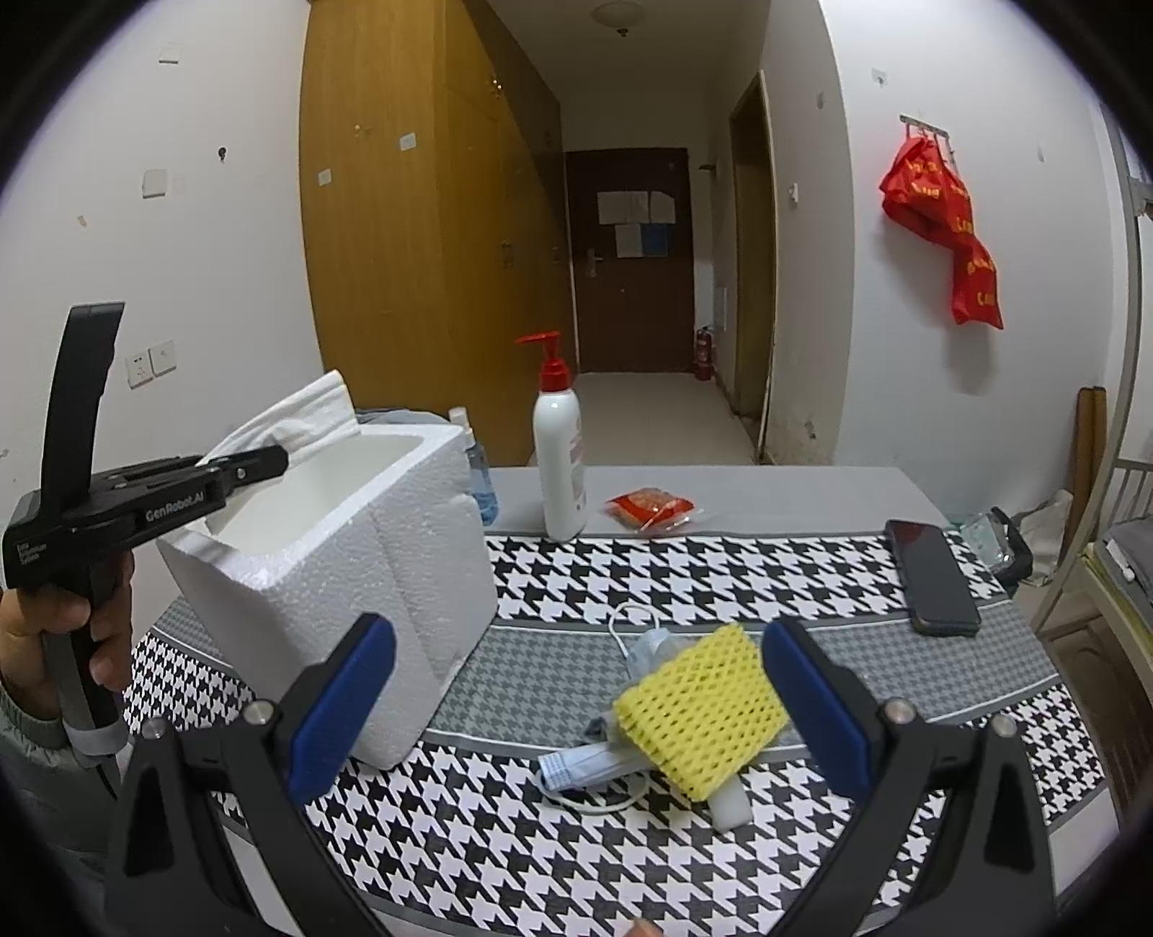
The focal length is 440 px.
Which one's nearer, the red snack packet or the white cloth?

The nearer to the camera, of the red snack packet and the white cloth, is the white cloth.

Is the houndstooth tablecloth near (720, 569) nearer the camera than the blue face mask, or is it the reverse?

Of the houndstooth tablecloth and the blue face mask, the one in front from the camera's view is the blue face mask.

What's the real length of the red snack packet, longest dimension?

The estimate for the length of the red snack packet is 10.0 cm.

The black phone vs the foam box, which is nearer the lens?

In the comparison between the black phone and the foam box, the closer to the camera is the foam box.

